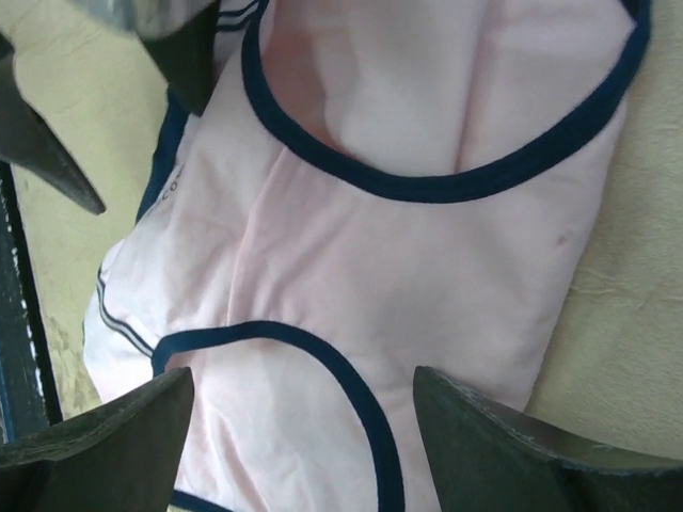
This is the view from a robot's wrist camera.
### I'd like to know which is nearer the camera: the point at (608,249) or the point at (76,394).
the point at (608,249)

### Need to know if the point at (333,148) is further from the camera than the point at (32,324). Yes or no?
no

### Estimate the distance between the camera and the point at (62,91). Round it.
0.28 m

### I need to know which is nearer the camera, the point at (285,402) or the point at (602,106).
the point at (602,106)

